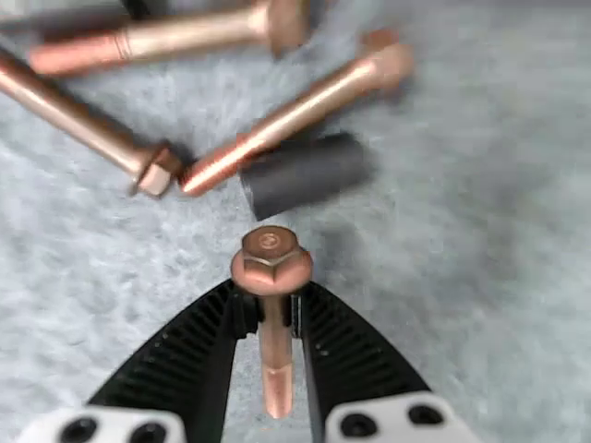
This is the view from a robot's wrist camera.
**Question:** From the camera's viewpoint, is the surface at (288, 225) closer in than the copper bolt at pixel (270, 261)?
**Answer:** no

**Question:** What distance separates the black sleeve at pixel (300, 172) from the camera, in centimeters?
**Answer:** About 12.8 centimeters.

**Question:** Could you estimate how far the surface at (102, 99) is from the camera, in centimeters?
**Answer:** The camera is 13.5 centimeters from the surface at (102, 99).

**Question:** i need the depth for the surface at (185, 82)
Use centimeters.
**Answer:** Estimated at 13.4 centimeters.

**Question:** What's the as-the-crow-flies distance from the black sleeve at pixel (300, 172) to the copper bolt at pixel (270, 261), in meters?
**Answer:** Estimated: 0.031 meters.

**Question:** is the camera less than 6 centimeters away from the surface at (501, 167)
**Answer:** no

